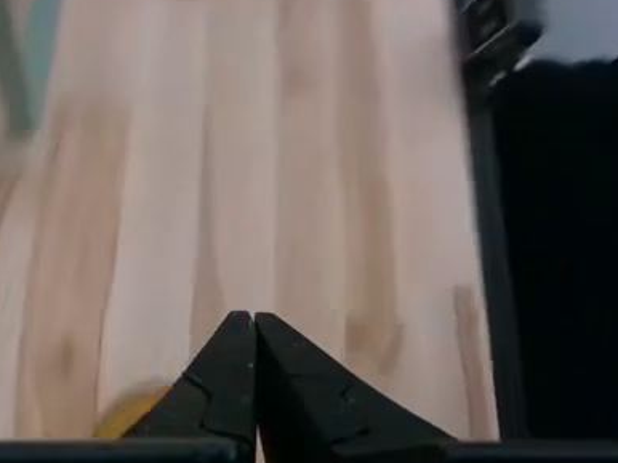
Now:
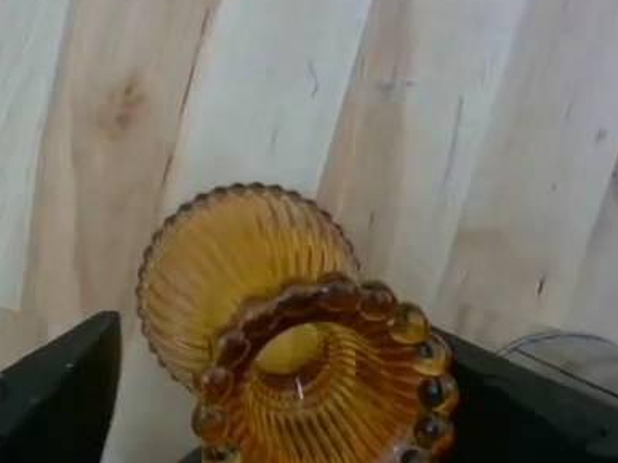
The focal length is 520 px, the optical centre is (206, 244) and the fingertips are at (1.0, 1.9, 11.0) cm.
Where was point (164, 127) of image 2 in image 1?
[90, 364]
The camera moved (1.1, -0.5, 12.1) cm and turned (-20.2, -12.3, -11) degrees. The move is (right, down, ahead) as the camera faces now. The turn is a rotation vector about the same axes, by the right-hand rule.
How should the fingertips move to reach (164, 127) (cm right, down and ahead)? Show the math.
In image 1: (90, 364)
Lens distortion: small
Without the rotation = (90, 364) rotated by (20.2, 12.3, 11) degrees = (202, 165)
Disparity in x = 202 - 164 = 38 px
Pixels from centre = 202 - 206 = -4 px
Depth = (focal length * move right - pixels from centre * move ahead) / disparity = (520 * 1.1 - (-4) * 12.1) / 38 = (572 - (-48.4)) / 38 = 620.4 / 38 = 16.3 cm
Right of the camera = (x - centre x) * depth / focal length = (164 - 206) * 16.3 / 520 = -1.3 cm
Down from the camera = (y - centre y) * depth / focal length = (127 - 244) * 16.3 / 520 = -3.7 cm
From the fingertips = (right, down, depth) - fingertips = (-1.3, -3.7, 16.3) - (1.0, 1.9, 11.0) = (-2.3, -5.6, 5.3) cm
Between the fingers? no
